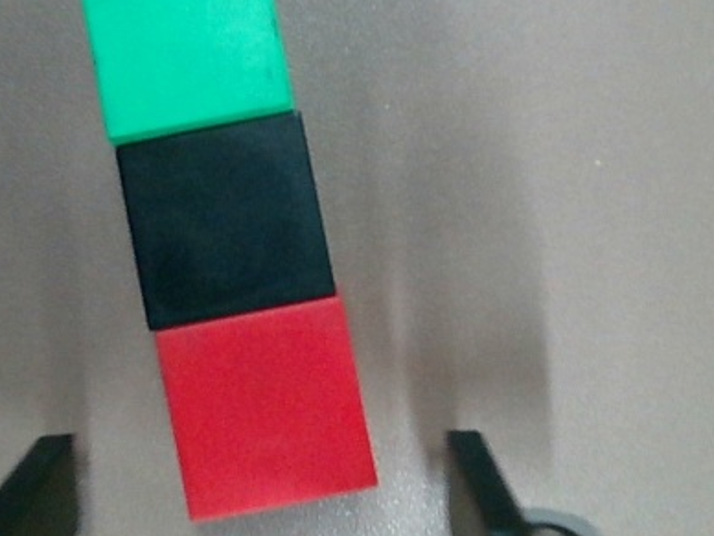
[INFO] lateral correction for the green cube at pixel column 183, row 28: Left
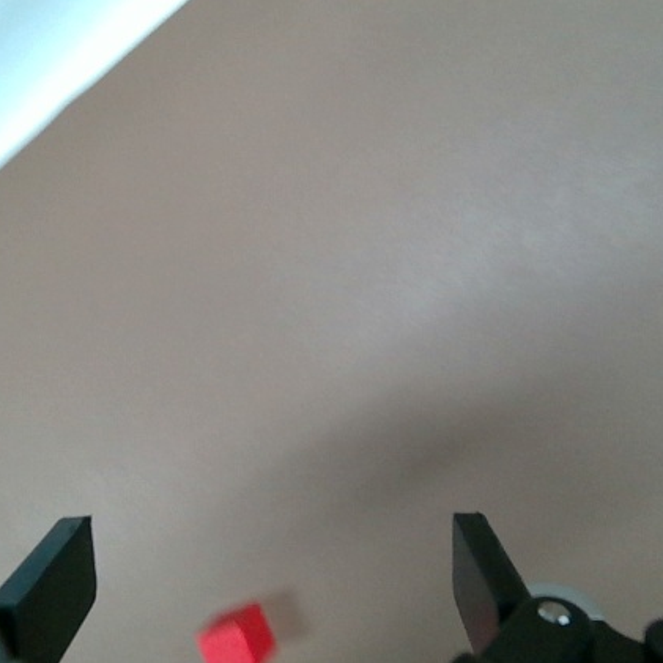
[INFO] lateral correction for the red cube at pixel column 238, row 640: Left
